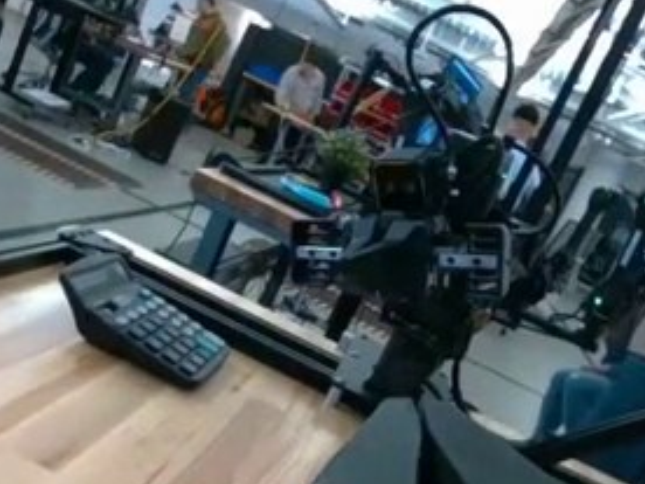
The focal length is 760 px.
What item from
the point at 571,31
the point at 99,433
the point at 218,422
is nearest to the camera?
the point at 99,433

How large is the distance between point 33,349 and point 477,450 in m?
0.55

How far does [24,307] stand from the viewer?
64.2 cm

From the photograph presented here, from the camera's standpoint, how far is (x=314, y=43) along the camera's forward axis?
4.95 m

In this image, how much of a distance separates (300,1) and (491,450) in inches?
204.51

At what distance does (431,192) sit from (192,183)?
4.576 feet

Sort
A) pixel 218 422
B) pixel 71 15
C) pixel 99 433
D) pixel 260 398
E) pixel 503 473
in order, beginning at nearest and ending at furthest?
pixel 503 473, pixel 99 433, pixel 218 422, pixel 260 398, pixel 71 15

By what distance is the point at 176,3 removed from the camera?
17.039 feet

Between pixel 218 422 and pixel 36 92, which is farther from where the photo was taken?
pixel 36 92

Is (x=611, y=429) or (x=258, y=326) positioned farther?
(x=258, y=326)

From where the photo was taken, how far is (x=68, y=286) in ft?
2.08

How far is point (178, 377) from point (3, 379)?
145mm

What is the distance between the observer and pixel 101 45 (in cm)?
514.1

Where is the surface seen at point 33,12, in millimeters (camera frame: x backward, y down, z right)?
(-4947, -1420, -1797)

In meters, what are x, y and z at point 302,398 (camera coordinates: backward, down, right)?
(-0.721, 0.151, -0.018)

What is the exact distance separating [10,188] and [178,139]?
143.0 cm

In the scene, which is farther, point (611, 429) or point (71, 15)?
point (71, 15)

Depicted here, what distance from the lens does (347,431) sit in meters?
0.68

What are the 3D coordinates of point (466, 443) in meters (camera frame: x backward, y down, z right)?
(-0.086, 0.023, 0.017)

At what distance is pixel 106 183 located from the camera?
5020mm

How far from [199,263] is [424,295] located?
1410 millimetres

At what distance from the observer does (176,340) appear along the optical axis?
669 mm

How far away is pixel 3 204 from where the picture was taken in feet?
12.37
